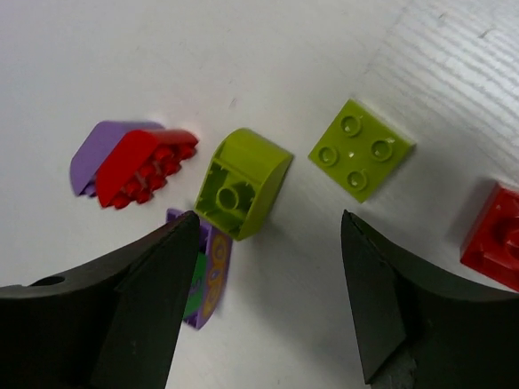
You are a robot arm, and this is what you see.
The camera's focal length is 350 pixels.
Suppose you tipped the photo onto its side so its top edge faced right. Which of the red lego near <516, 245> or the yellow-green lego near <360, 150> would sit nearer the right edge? The yellow-green lego
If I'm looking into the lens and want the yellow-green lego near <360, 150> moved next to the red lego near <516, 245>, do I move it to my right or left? Left
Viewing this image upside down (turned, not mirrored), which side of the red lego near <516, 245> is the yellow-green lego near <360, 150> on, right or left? Right
